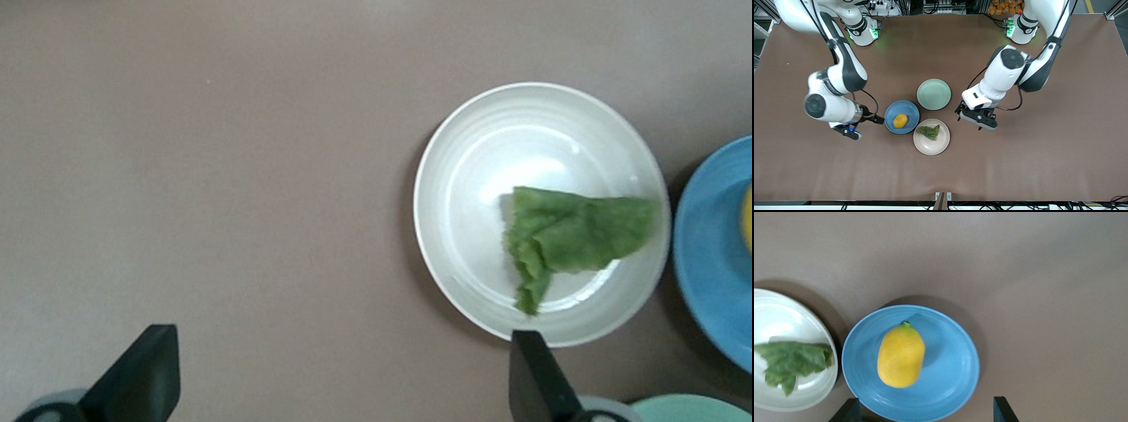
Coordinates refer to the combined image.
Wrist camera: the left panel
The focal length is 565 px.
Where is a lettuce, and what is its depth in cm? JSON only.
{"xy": [572, 234], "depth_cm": 41.9}
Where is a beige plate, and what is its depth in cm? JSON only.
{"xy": [472, 209], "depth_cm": 43.6}
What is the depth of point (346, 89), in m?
0.453
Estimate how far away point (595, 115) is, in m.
0.447
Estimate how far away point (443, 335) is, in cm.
41.7
